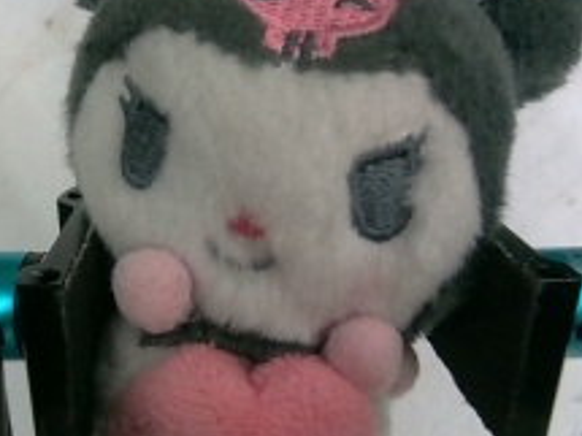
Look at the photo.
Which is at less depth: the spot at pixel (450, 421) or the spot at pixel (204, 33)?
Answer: the spot at pixel (204, 33)
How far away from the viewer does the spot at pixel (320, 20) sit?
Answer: 5.9 cm
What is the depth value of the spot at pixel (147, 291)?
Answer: 6.5 cm
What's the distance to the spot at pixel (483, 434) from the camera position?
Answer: 18.7 cm
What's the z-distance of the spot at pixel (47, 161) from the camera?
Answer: 19.0 cm
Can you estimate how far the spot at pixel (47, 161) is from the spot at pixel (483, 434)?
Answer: 16.2 cm
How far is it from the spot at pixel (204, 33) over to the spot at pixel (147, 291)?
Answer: 2.9 cm
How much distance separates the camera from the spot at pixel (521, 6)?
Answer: 7.6 cm
